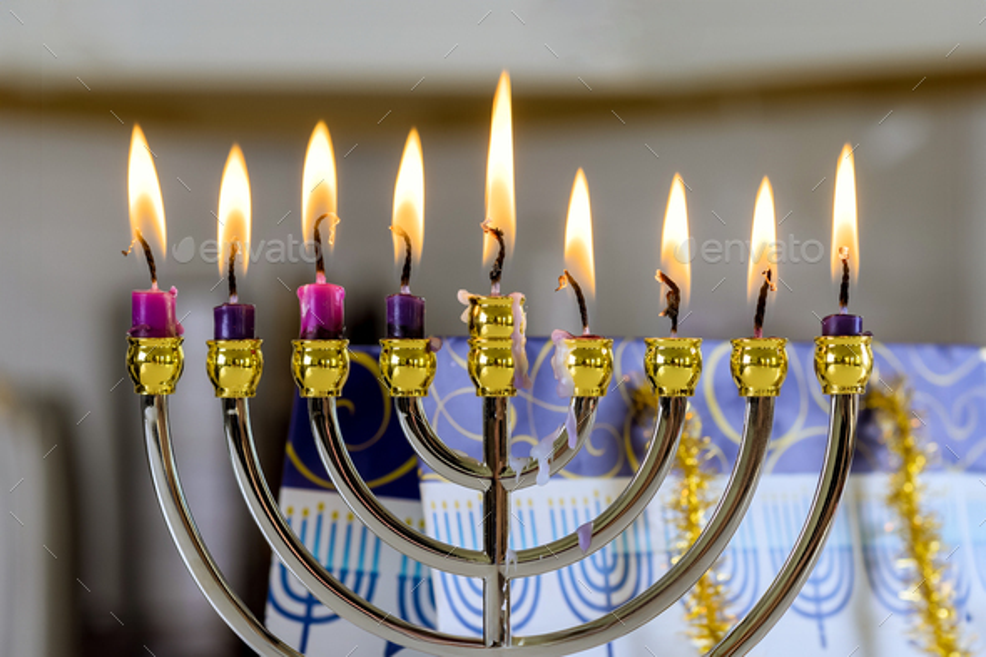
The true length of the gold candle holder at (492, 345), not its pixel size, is 2.5 centimetres.
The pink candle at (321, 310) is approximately 1.1 centimetres in width.
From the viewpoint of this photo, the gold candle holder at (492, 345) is 25.9 centimetres away.
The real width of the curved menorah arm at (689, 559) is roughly 0.7 centimetres.
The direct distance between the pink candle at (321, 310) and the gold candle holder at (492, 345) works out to 4.5 centimetres.
